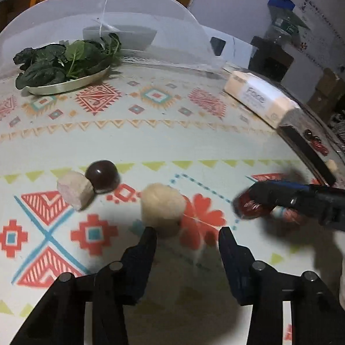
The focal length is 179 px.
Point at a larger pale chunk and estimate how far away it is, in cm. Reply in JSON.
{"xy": [163, 205], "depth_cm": 12.1}
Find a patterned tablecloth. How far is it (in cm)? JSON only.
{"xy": [159, 140], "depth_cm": 19.4}
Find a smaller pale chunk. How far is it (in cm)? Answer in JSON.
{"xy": [76, 189], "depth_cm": 10.6}
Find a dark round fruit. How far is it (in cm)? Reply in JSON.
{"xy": [102, 175], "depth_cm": 12.1}
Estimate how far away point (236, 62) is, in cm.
81.9
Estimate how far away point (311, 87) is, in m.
1.775
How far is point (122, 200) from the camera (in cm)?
14.0
